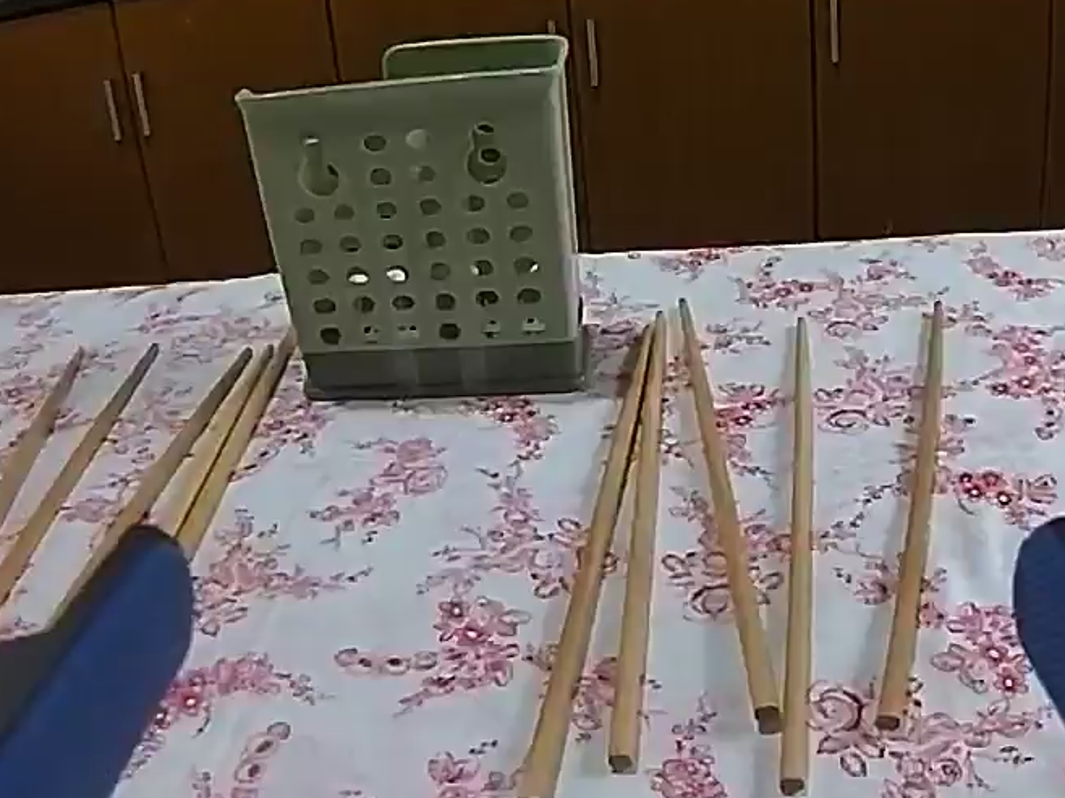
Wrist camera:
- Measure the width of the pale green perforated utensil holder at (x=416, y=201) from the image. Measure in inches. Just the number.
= 5.1
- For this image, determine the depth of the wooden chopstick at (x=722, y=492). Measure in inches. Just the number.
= 13.9
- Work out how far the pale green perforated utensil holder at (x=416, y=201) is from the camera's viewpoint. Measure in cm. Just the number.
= 39.9
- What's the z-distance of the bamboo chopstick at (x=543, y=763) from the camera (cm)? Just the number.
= 24.6
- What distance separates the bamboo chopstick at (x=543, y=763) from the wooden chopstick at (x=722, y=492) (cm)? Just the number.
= 13.4
